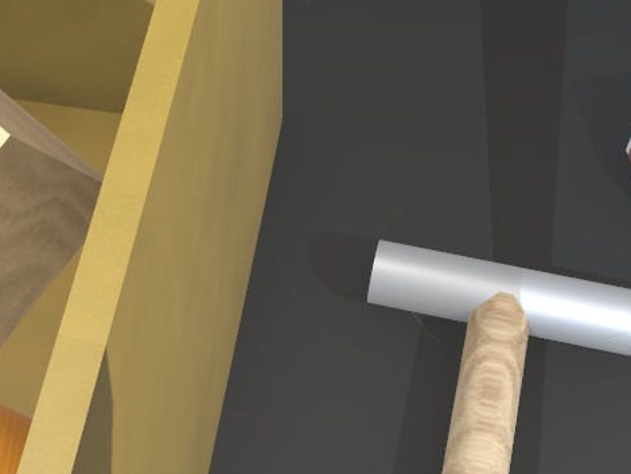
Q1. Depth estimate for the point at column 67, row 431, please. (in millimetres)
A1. 244 mm

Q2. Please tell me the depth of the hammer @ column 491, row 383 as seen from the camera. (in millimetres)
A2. 467 mm

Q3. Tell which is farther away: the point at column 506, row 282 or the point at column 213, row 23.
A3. the point at column 506, row 282

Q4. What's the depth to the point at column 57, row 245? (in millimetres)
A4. 372 mm

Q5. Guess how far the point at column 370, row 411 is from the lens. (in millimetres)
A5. 486 mm

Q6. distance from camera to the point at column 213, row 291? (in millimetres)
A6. 410 mm

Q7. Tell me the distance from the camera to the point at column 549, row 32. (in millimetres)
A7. 598 mm

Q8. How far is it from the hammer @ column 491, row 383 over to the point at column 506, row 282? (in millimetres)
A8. 46 mm

